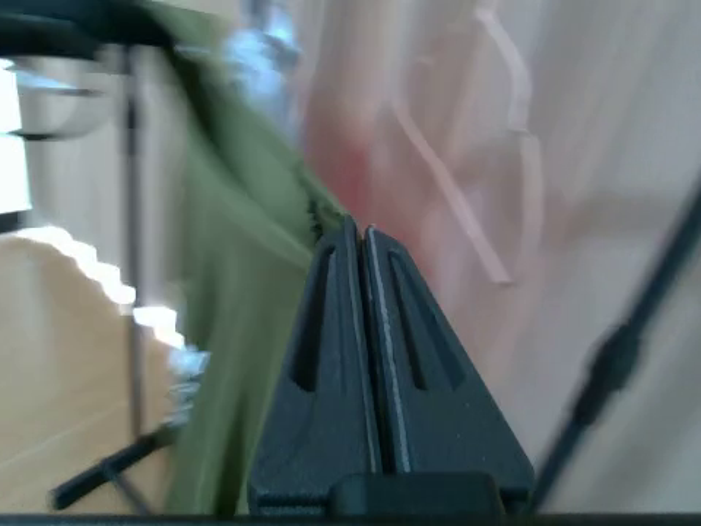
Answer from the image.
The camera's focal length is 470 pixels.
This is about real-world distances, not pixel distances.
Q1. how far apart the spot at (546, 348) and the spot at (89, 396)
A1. ~107.9 centimetres

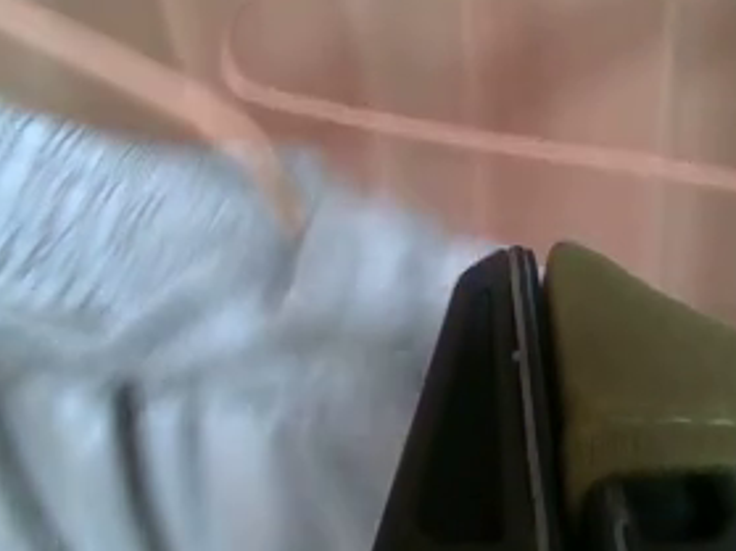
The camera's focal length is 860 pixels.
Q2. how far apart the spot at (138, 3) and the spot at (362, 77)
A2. ~13.5 centimetres

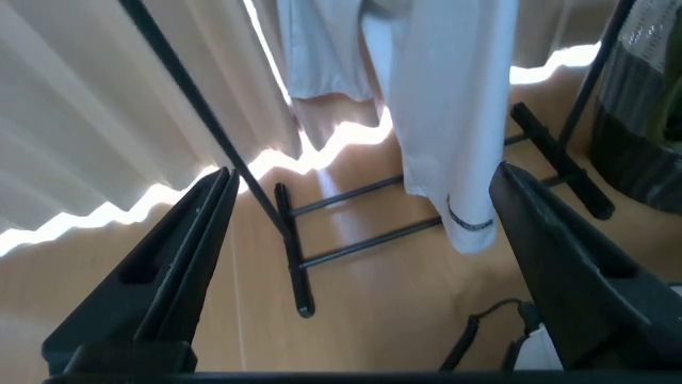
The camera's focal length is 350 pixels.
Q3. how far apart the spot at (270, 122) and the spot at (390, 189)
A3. ~37.9 centimetres

